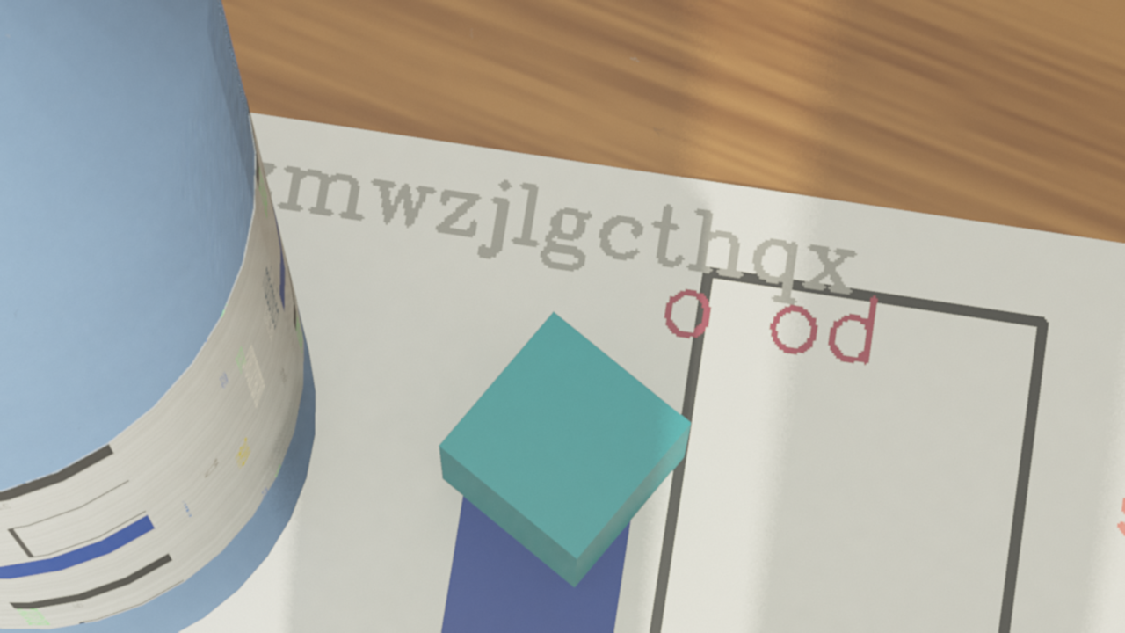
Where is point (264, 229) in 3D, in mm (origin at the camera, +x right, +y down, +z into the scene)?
(-42, -12, 528)

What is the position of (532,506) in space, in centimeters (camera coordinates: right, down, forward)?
(-0.5, 3.2, 62.6)

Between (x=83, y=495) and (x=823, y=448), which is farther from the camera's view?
(x=823, y=448)

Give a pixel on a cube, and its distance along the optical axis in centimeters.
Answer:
(563, 448), 62.8 centimeters

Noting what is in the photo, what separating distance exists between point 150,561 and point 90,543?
0.109 ft

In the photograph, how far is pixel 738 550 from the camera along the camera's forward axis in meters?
0.66

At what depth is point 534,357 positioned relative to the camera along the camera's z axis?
2.071 feet

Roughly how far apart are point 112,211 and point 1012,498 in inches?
10.62

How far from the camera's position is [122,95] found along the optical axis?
1.376 ft

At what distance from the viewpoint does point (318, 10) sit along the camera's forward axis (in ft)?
2.22

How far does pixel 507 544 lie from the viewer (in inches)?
25.76

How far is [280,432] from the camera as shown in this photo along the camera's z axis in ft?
1.98

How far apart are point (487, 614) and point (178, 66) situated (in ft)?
0.79

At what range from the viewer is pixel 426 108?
67.3 centimetres

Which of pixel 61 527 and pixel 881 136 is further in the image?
pixel 881 136

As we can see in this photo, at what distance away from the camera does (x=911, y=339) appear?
0.66 meters

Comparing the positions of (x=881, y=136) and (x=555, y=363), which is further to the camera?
(x=881, y=136)

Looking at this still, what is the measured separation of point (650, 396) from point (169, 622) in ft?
0.30
